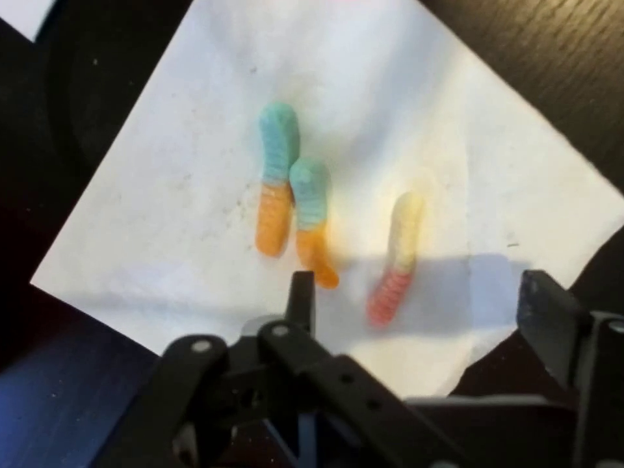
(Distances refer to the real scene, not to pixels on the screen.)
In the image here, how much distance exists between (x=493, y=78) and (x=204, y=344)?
0.404 ft

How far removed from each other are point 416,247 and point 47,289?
149mm

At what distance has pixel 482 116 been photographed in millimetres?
161

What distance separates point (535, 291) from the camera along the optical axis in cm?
14.8

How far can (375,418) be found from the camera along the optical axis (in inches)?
3.20

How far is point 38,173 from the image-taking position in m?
0.178

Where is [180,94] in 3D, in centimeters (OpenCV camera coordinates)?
(-4.4, -4.7, 16.4)

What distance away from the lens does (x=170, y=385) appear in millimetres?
98

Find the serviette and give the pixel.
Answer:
(24,15)

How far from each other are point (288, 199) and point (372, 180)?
31mm

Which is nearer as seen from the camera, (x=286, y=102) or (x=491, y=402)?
(x=491, y=402)

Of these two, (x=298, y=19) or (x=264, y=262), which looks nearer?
(x=298, y=19)

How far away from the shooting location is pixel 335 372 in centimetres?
9.5

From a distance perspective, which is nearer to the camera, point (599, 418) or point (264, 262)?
point (599, 418)

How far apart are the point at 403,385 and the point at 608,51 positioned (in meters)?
0.149

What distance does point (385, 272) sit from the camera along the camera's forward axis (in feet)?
0.611

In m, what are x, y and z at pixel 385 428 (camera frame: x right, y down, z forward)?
(0.012, 0.032, 0.078)

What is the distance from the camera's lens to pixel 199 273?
0.191 m
